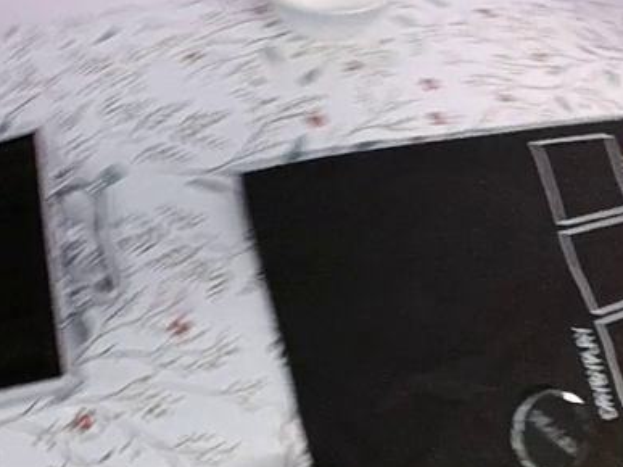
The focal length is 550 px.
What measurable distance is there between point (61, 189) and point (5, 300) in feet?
0.322

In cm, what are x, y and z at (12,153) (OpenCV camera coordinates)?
(-22.6, -6.4, 37.2)

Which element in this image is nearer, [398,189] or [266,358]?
[266,358]

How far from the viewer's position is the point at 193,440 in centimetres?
32.1

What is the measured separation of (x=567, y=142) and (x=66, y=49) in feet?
1.513

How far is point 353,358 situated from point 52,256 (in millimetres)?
210

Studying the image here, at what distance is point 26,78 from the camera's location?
44.3 cm

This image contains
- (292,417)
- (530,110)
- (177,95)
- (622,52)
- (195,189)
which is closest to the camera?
(292,417)

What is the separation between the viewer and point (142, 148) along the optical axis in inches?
16.42

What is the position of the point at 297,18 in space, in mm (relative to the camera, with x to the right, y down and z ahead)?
(-9, -179, 436)

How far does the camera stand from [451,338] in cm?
36.7

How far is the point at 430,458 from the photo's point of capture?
32.8cm

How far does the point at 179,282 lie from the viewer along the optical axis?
1.209ft

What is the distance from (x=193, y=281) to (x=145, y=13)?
288 mm

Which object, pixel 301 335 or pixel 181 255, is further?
pixel 181 255

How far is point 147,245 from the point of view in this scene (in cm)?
37.9

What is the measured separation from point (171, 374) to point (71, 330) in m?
0.077

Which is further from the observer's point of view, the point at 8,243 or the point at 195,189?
the point at 195,189

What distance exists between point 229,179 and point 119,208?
0.280ft

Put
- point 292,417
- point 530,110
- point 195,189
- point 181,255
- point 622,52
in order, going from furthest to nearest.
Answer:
point 622,52
point 530,110
point 195,189
point 181,255
point 292,417

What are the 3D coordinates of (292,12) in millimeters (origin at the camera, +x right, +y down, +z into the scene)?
(-13, -181, 425)

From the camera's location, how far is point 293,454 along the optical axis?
324 millimetres

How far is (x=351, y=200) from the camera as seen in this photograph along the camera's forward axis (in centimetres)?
39.1
